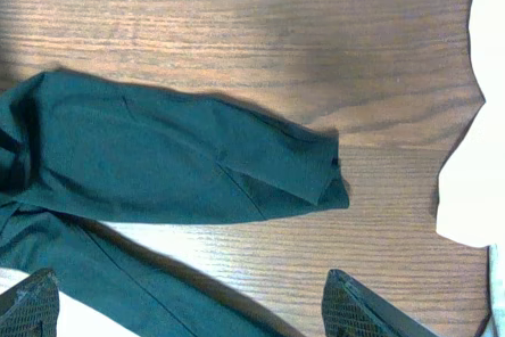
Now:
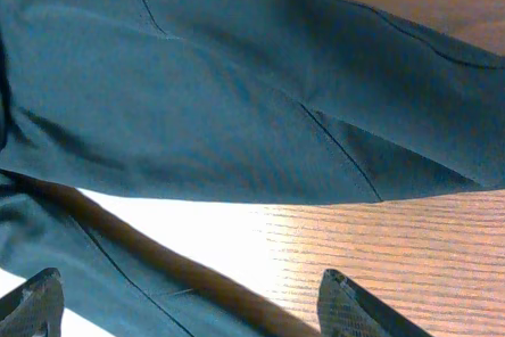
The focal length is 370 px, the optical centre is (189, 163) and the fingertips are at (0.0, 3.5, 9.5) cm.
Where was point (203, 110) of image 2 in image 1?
[160, 167]
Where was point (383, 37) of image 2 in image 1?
[255, 125]
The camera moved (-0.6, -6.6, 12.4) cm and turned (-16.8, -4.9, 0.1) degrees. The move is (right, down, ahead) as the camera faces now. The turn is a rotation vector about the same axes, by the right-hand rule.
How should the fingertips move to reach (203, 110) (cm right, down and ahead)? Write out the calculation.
In image 1: (160, 167)
Lens distortion: small
Corrected for the turn = (160, 167) rotated by (16.8, 4.9, -0.1) degrees = (191, 56)
Shift in y = 56 - 110 = -54 px
Pixels from centre = 56 - 163 = -107 px
Depth = (focal length * move down - pixels from centre * move ahead) / shift = (370 * (-6.6) - (-107) * 12.4) / (-54) = (-2442 - (-1326.8)) / (-54) = -1115.2 / (-54) = 20.7 cm
Right of the camera = (x - centre x) * depth / focal length = (203 - 189) * 20.7 / 370 = 0.8 cm
Down from the camera = (y - centre y) * depth / focal length = (110 - 163) * 20.7 / 370 = -3.0 cm
From the fingertips = (right, down, depth) - fingertips = (0.8, -3.0, 20.7) - (0.0, 3.5, 9.5) = (0.8, -6.5, 11.2) cm
Between the fingers? no
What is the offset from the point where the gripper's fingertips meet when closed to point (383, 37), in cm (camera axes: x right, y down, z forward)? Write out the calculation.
In image 1: (255, 125)
Lens distortion: small
Corrected for the turn = (255, 125) rotated by (16.8, 4.9, -0.1) degrees = (295, 6)
Shift in x = 295 - 383 = -88 px
Pixels from centre = 295 - 189 = 106 px
Depth = (focal length * move right - pixels from centre * move ahead) / shift = (370 * (-0.6) - 106 * 12.4) / (-88) = (-222 - 1314.4) / (-88) = -1536.4 / (-88) = 17.5 cm
Right of the camera = (x - centre x) * depth / focal length = (383 - 189) * 17.5 / 370 = 9.2 cm
Down from the camera = (y - centre y) * depth / focal length = (37 - 163) * 17.5 / 370 = -6.0 cm
From the fingertips = (right, down, depth) - fingertips = (9.2, -6.0, 17.5) - (0.0, 3.5, 9.5) = (9.2, -9.5, 8.0) cm
Between the fingers? no
